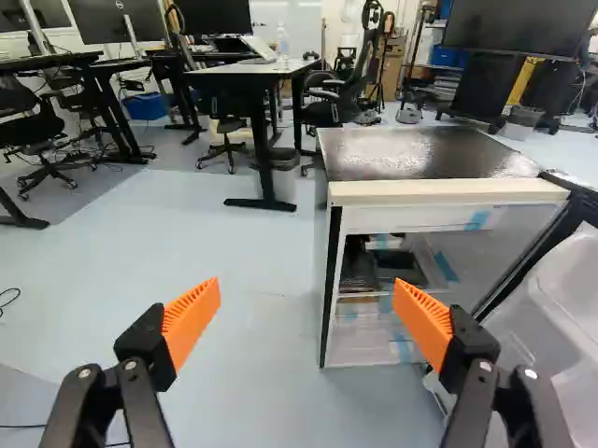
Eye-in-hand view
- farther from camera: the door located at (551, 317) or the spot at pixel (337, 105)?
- the spot at pixel (337, 105)
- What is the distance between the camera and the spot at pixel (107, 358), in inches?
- around 31.3 inches
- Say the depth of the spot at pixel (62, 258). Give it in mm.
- around 1185 millimetres
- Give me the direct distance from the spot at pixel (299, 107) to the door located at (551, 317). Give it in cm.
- around 225.6 centimetres
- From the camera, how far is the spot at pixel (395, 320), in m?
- around 0.930 metres
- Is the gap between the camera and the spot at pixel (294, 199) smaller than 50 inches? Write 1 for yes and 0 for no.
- 0
